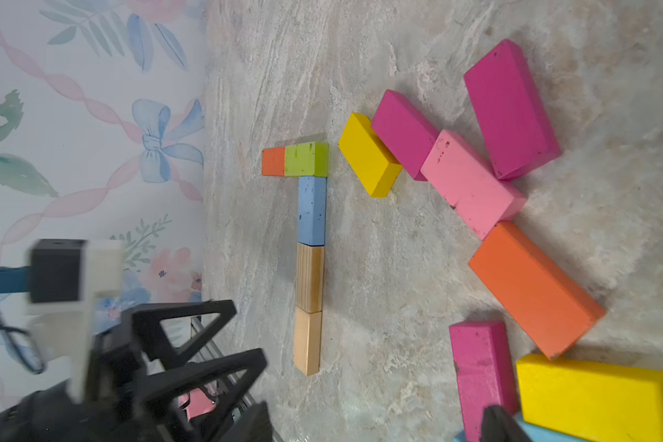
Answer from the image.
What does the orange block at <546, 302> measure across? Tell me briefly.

Best guess: 3.1 cm.

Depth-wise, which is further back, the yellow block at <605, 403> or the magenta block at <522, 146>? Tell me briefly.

The magenta block, by depth.

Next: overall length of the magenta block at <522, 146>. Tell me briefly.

Approximately 6.2 cm.

